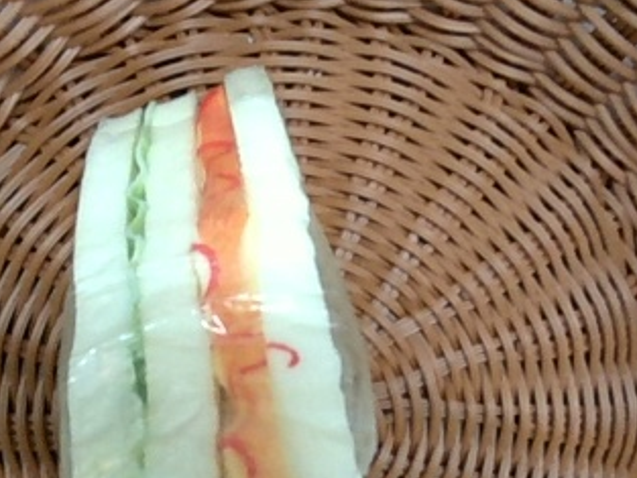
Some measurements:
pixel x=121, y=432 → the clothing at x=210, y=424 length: not in frame
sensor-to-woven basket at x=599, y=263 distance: 22.4 cm
